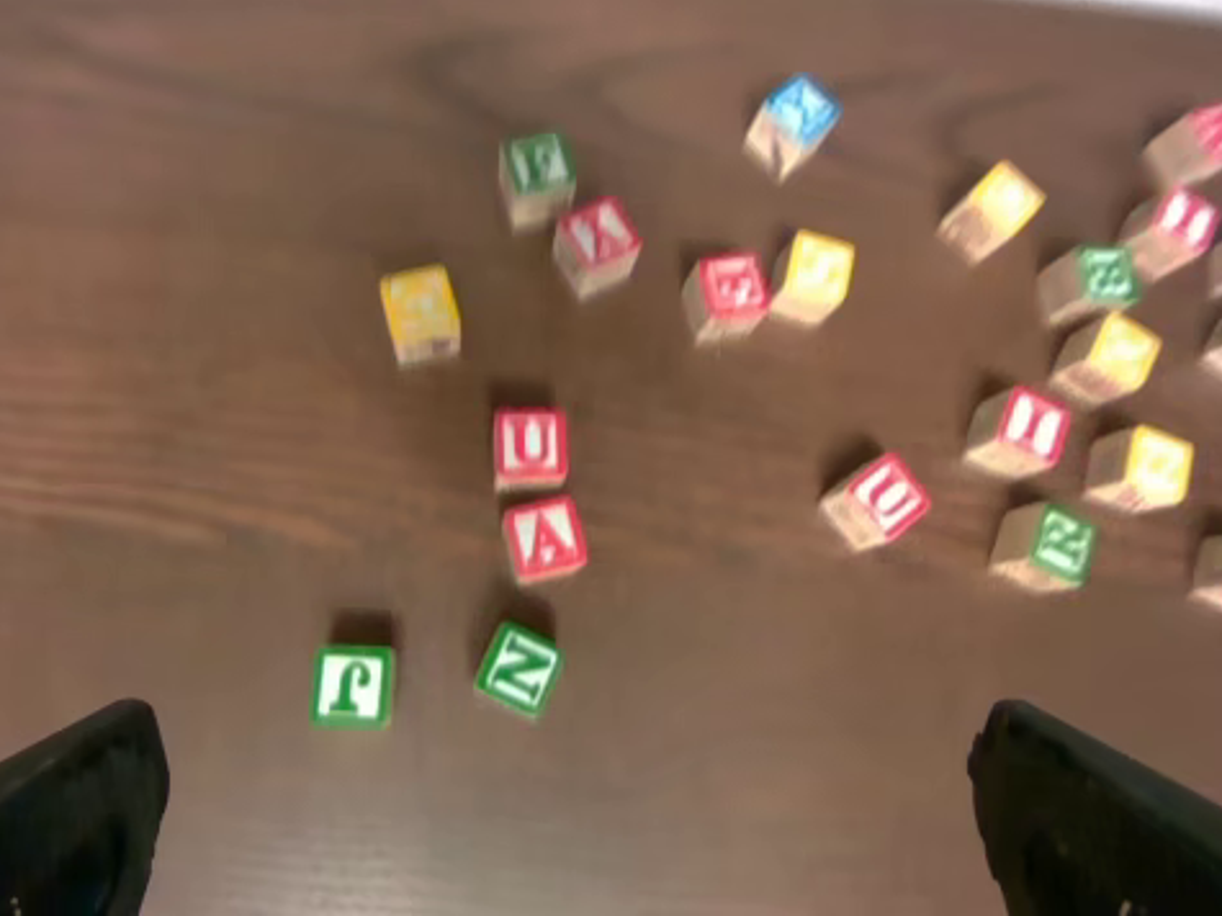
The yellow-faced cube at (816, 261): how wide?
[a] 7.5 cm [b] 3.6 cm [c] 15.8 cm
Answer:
[b]
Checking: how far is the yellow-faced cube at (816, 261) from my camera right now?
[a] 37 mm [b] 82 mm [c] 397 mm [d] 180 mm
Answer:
[c]
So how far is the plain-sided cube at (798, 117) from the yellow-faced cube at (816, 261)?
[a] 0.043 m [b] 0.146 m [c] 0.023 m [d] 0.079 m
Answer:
[d]
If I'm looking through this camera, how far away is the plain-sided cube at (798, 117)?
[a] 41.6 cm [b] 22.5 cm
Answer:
[a]
